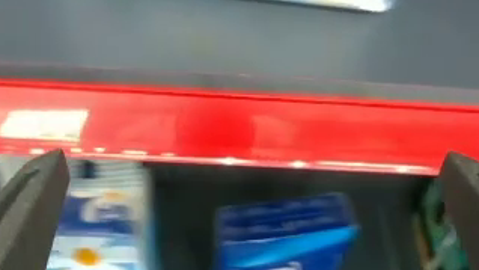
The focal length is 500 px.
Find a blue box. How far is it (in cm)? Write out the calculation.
Pixel: (283, 252)
Endpoints: (214, 260), (351, 243)
Size in pixels = sqrt((351 - 214)^2 + (260 - 243)^2) = 138 px
Real size: about 15.3 cm
Distance from the camera = focal length * real size / size in pixels = 500 * 15.3 / 138 = 55.4 cm
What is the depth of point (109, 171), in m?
0.472
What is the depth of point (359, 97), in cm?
26.7
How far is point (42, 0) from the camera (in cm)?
30.5
